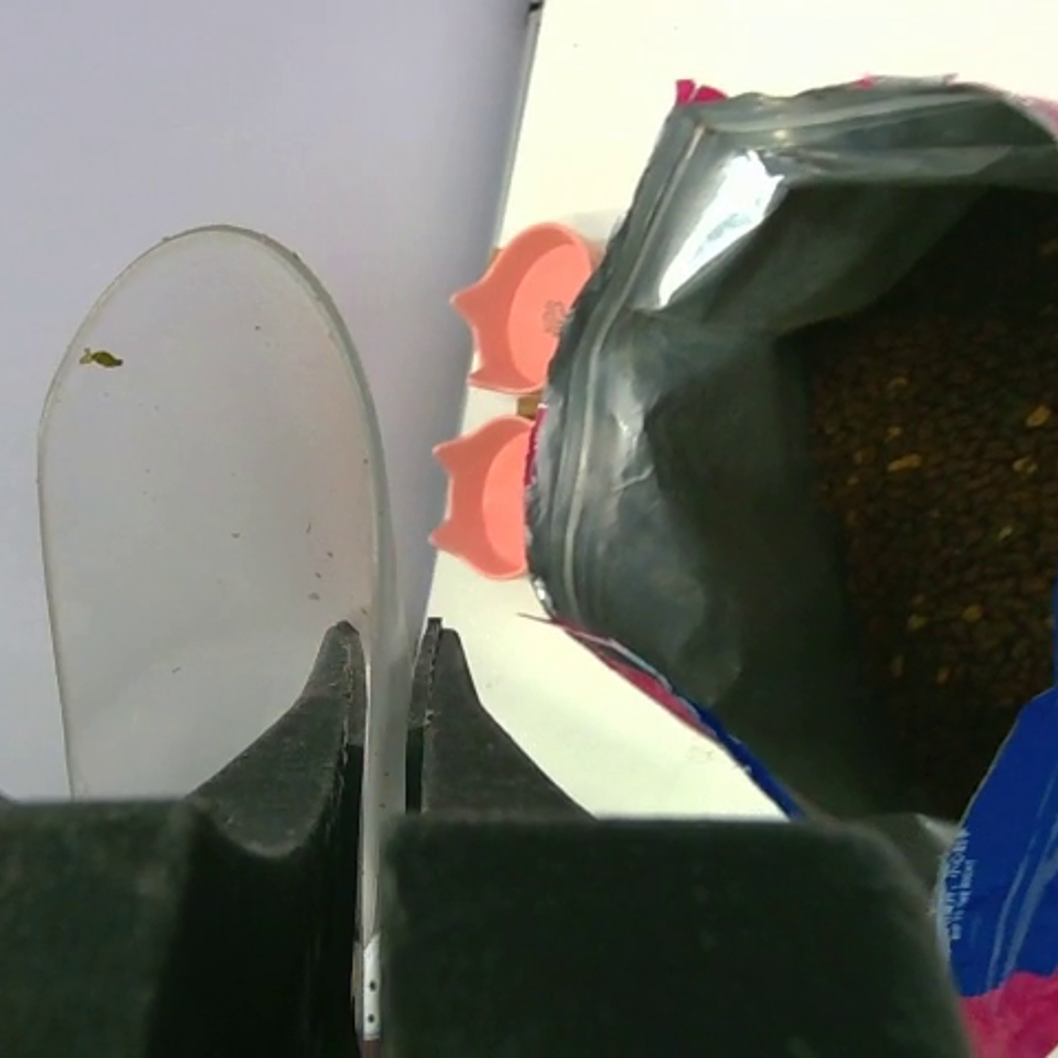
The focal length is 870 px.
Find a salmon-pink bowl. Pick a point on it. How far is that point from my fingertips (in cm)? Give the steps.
Where the fingertips would meet: at (402, 648), depth ≈ 14.9 cm
Salmon-pink bowl: at (483, 527), depth ≈ 71.7 cm
Ahead = object depth − fingertip depth = 71.7 − 14.9 = 56.8 cm
Right of the fingertips ≈ 4.4 cm
Down from the fingertips ≈ -2.4 cm
Straight-line distance = √(ahead² + right² + down²) = √(56.8² + 4.4² + (-2.4)²) = 57.0 cm
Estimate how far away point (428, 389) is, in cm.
82.5
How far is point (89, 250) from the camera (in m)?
0.627
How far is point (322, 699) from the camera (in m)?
0.109
